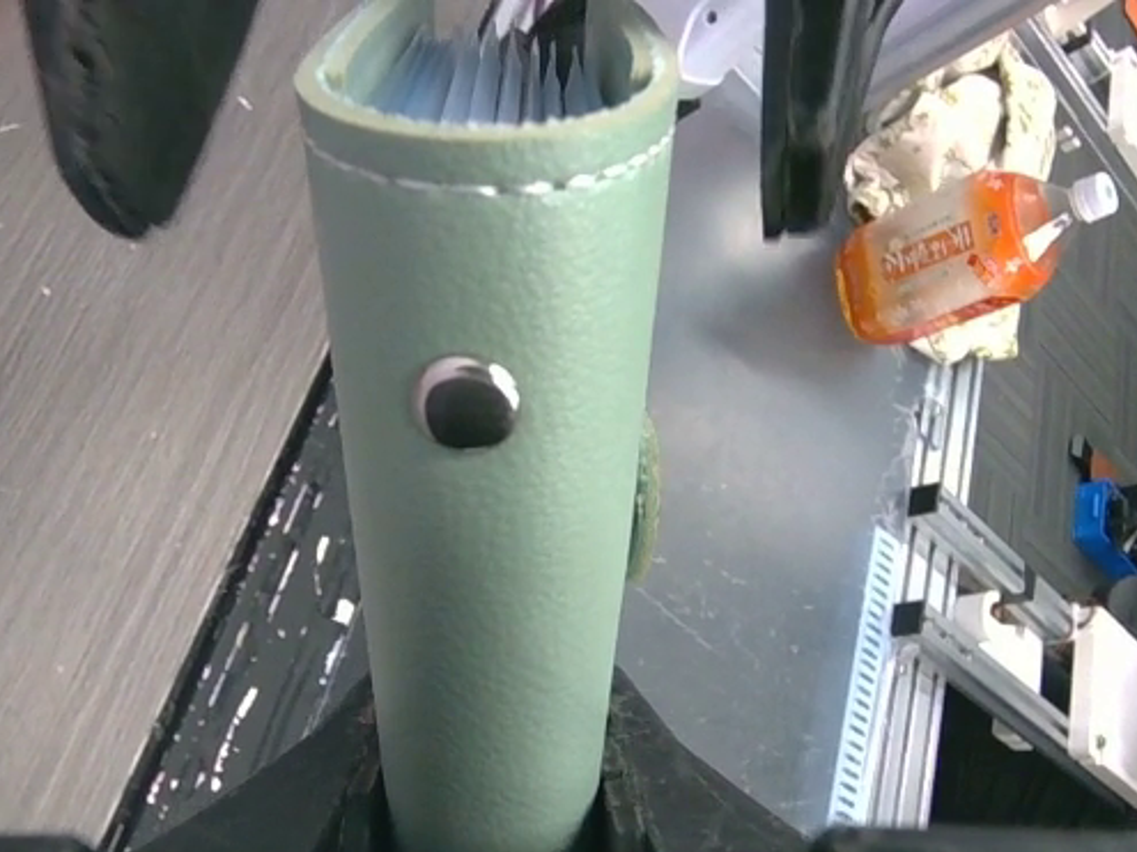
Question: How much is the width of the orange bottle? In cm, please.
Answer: Looks like 10.0 cm.

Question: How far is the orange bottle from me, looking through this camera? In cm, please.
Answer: 75.3 cm.

